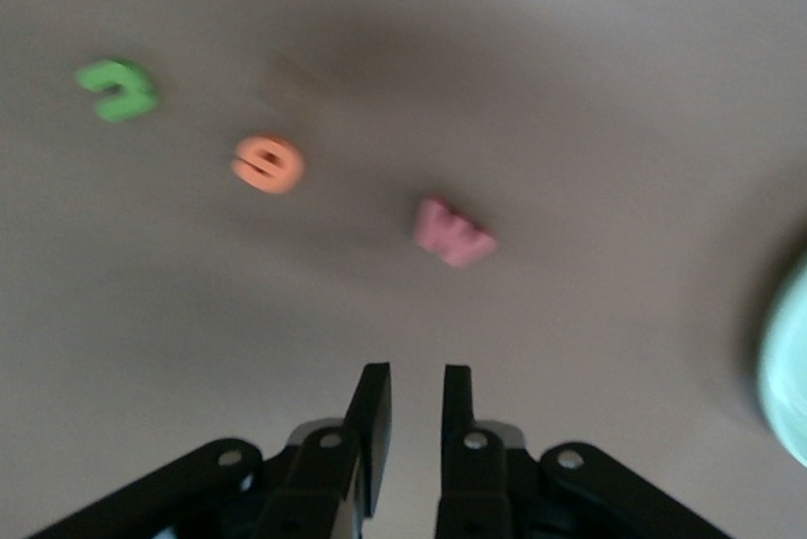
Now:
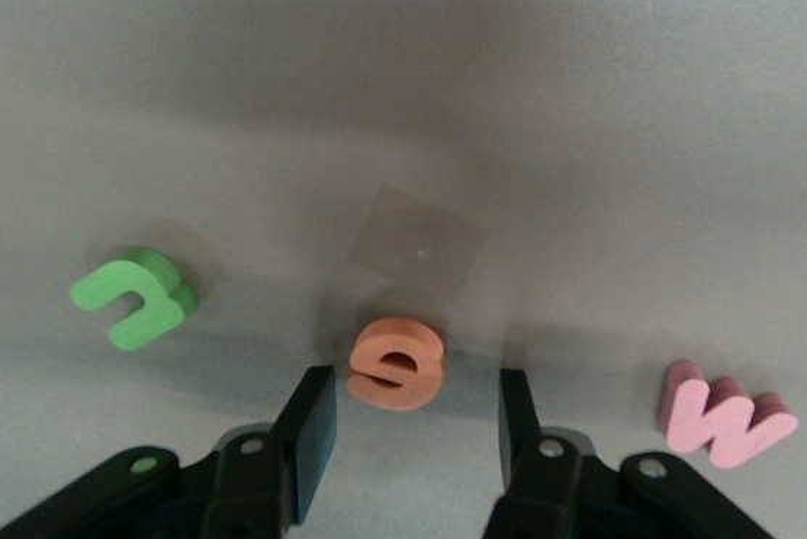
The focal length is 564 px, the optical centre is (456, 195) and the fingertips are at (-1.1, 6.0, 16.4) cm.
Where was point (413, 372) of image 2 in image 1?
[279, 168]
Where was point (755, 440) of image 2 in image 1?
[471, 249]
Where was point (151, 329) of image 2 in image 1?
[127, 110]
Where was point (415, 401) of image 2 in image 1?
[279, 188]
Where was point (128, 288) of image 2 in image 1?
[116, 79]
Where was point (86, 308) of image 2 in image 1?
[84, 87]
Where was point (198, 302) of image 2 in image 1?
[157, 101]
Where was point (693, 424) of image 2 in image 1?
[434, 231]
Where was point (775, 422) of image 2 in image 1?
[483, 239]
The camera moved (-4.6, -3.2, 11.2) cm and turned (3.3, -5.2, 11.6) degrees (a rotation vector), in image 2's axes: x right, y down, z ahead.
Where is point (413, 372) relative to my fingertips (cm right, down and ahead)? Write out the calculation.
Same point in image 1: (279, 168)
Lens distortion: small
Corrected for the turn = (279, 168) rotated by (-3.3, 5.2, -11.6) degrees = (335, 231)
Disparity in y = 231 - 372 = -141 px
Pixels from centre = 231 - 195 = 36 px
Depth = (focal length * move down - pixels from centre * move ahead) / disparity = (564 * (-3.2) - 36 * 11.2) / (-141) = (-1804.8 - 403.2) / (-141) = -2208 / (-141) = 15.7 cm
Right of the camera = (x - centre x) * depth / focal length = (413 - 456) * 15.7 / 564 = -1.2 cm
Down from the camera = (y - centre y) * depth / focal length = (372 - 195) * 15.7 / 564 = 4.9 cm
Offset = (right, down, depth) - fingertips = (-1.2, 4.9, 15.7) - (-1.1, 6.0, 16.4) = (-0.1, -1.1, -0.7) cm
If I closed now, would that point be between the fingertips? maybe
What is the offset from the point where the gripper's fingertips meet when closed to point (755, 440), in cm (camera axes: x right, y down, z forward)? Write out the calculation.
Same point in image 1: (471, 249)
Lens distortion: small
Corrected for the turn = (471, 249) rotated by (-3.3, 5.2, -11.6) degrees = (536, 273)
Disparity in x = 536 - 755 = -219 px
Pixels from centre = 536 - 456 = 80 px
Depth = (focal length * move right - pixels from centre * move ahead) / disparity = (564 * (-4.6) - 80 * 11.2) / (-219) = (-2594.4 - 896) / (-219) = -3490.4 / (-219) = 15.9 cm
Right of the camera = (x - centre x) * depth / focal length = (755 - 456) * 15.9 / 564 = 8.4 cm
Down from the camera = (y - centre y) * depth / focal length = (440 - 195) * 15.9 / 564 = 6.9 cm
Offset = (right, down, depth) - fingertips = (8.4, 6.9, 15.9) - (-1.1, 6.0, 16.4) = (9.5, 0.9, -0.5) cm
If I closed now, would that point be between the fingertips? no
